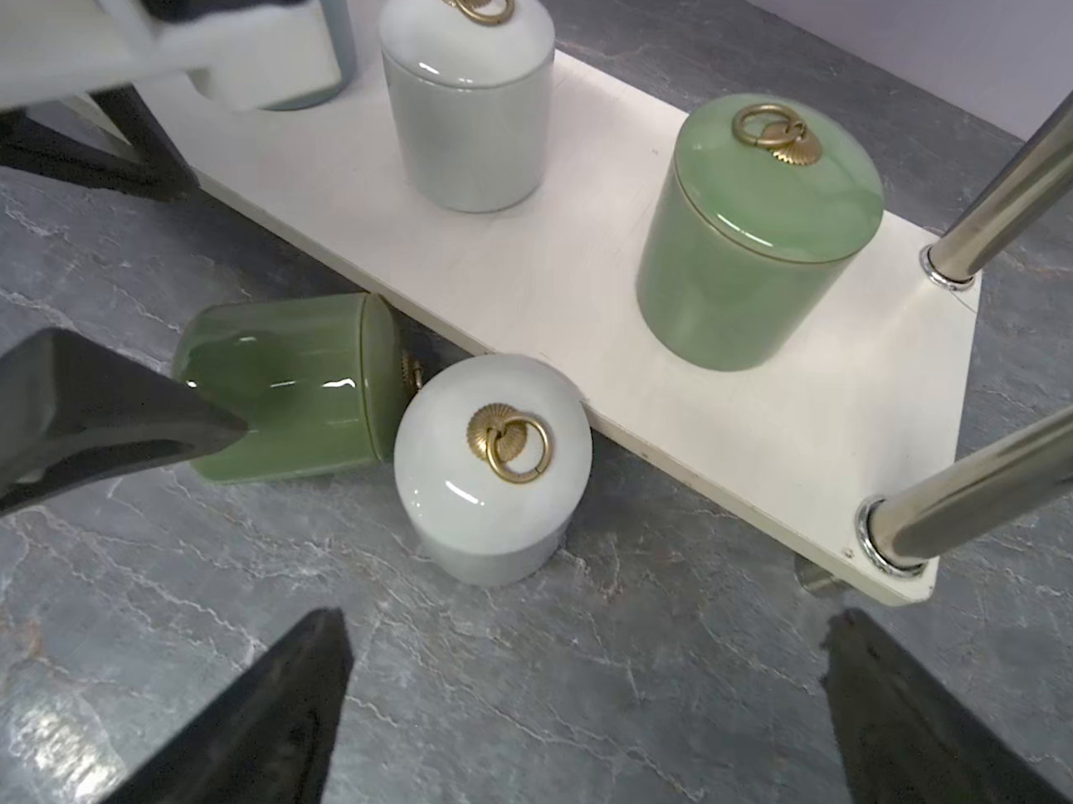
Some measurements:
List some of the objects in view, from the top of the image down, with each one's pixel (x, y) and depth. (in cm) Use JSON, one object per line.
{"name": "green ceramic jar", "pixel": [764, 202], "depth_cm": 19.4}
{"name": "green ceramic jar", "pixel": [324, 384], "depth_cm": 21.5}
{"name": "white ceramic jar", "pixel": [492, 456], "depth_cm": 19.8}

